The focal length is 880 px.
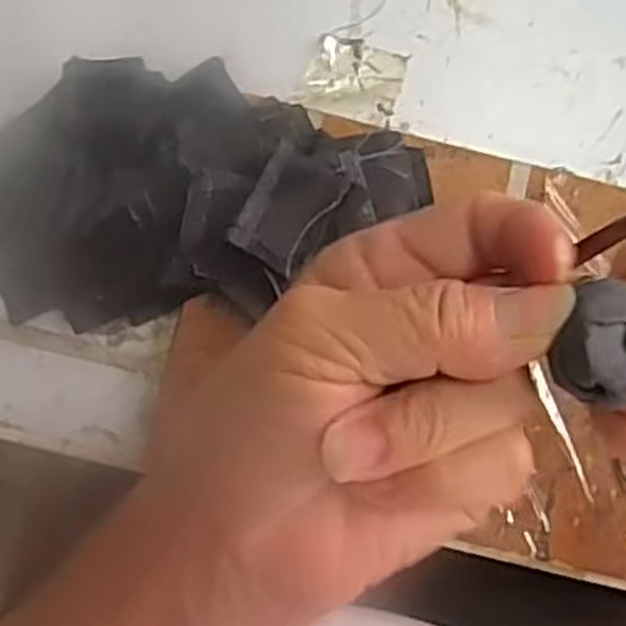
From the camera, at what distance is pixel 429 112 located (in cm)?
43.0

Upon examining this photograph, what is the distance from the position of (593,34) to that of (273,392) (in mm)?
335

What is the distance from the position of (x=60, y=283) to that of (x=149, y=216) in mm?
51

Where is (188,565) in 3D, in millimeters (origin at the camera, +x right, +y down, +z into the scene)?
(-28, 56, 199)

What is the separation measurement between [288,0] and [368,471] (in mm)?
313

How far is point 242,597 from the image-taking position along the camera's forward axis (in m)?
0.20

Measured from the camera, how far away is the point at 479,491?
0.19 meters

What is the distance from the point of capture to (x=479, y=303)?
178 mm

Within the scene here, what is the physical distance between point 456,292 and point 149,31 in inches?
11.84

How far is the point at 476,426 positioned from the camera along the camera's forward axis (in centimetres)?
18.5

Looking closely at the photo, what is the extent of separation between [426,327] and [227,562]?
2.73 inches

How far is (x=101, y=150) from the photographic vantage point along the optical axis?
1.314 feet

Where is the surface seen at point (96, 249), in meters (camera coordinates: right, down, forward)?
(-0.095, -0.028, 0.392)

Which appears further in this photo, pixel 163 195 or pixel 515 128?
pixel 515 128

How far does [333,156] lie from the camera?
15.69 inches

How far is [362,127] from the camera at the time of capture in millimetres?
413

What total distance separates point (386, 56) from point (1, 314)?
22.2 centimetres

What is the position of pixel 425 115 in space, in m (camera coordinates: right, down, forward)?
(0.055, -0.097, 0.430)

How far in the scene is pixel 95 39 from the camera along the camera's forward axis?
16.73 inches
